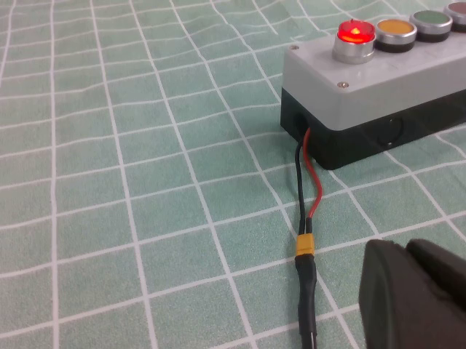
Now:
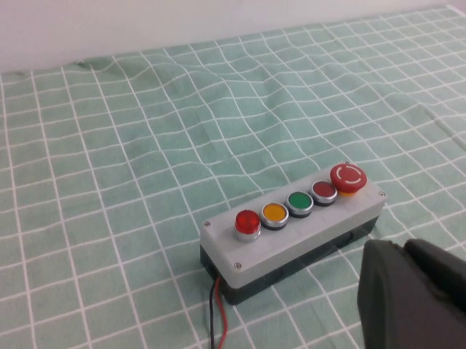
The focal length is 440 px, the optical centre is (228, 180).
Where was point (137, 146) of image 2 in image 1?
[200, 23]
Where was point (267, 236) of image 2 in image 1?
[385, 58]
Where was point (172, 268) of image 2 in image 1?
[242, 129]
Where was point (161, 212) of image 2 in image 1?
[228, 78]
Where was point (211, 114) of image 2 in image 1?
out of view
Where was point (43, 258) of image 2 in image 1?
[77, 116]
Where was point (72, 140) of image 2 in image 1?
[124, 19]
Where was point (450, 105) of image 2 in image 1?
out of view
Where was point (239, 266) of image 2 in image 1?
[345, 86]
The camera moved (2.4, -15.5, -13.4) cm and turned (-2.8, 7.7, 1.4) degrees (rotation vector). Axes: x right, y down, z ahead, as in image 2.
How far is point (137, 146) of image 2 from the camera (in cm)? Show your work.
Same point in image 1: (200, 23)
Lens distortion: small
Corrected for the turn = (200, 23) rotated by (2.8, -7.7, -1.4) degrees = (134, -3)
Shift in y = -3 - 146 = -149 px
Pixels from centre = -3 - 180 = -183 px
Depth = (focal length · move down - pixels from centre · move ahead) / shift = (440 · (-15.5) - (-183) · (-13.4)) / (-149) = (-6820 - 2452.2) / (-149) = -9272.2 / (-149) = 62.2 cm
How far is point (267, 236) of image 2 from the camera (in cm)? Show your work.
Same point in image 1: (385, 58)
Lens distortion: small
Corrected for the turn = (385, 58) rotated by (2.8, -7.7, -1.4) degrees = (320, 36)
Shift in y = 36 - 236 = -200 px
Pixels from centre = 36 - 180 = -144 px
Depth = (focal length · move down - pixels from centre · move ahead) / shift = (440 · (-15.5) - (-144) · (-13.4)) / (-200) = (-6820 - 1929.6) / (-200) = -8749.6 / (-200) = 43.7 cm
